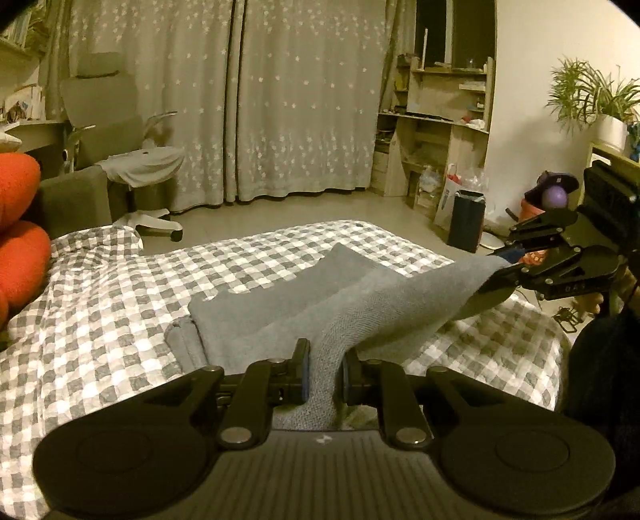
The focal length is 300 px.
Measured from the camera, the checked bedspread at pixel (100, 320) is 0.27 m away.
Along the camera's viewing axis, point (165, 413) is 0.06 m out.
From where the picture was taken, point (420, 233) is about 1.81 m away.
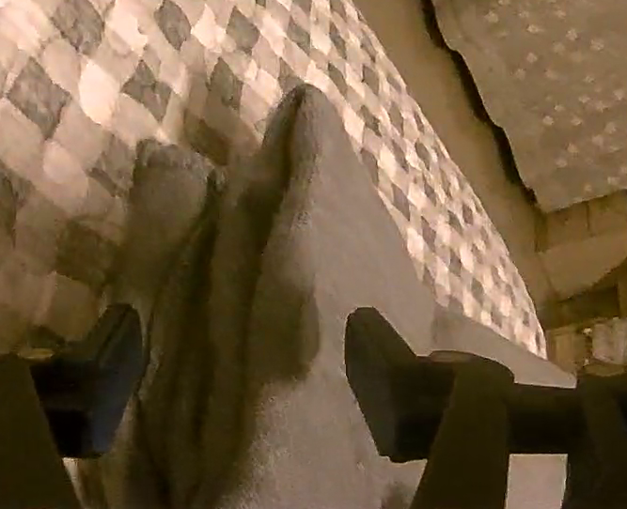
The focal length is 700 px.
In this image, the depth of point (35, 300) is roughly 0.16 m.
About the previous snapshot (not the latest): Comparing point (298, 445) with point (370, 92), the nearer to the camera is point (298, 445).
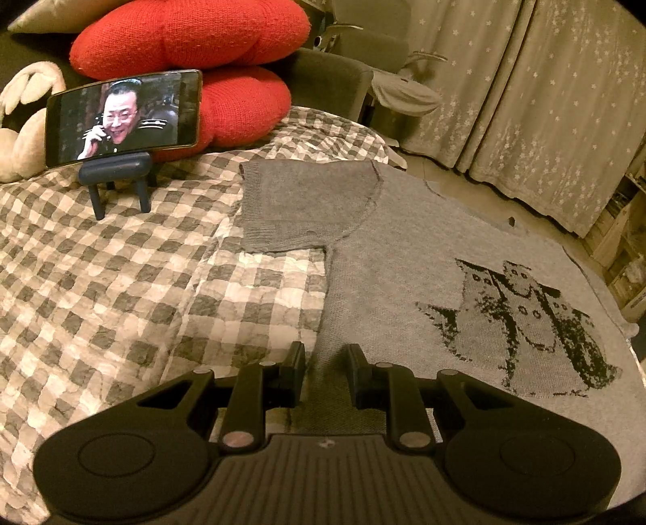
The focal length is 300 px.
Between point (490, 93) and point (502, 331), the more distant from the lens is point (490, 93).
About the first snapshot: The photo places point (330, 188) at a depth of 2.31 m.
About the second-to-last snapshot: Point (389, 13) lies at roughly 1.76 m from the camera.
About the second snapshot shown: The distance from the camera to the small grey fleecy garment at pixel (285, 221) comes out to 0.18 m.
